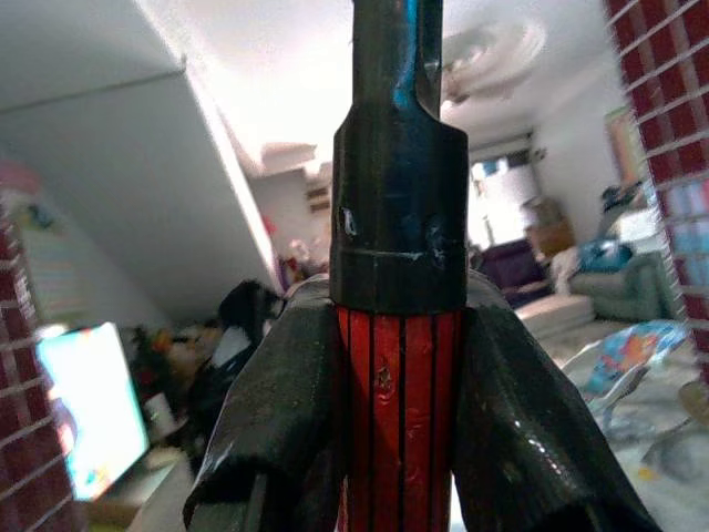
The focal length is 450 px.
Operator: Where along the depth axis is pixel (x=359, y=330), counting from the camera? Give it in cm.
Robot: Around 7cm.
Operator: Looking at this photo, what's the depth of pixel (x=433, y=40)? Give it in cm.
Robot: Around 7cm.
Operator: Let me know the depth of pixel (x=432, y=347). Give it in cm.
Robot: Around 7cm.
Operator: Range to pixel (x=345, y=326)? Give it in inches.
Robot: Around 3in.
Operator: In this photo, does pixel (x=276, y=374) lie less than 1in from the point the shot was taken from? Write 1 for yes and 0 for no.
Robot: 0
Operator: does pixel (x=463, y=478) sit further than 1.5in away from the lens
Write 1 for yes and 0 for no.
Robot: 1
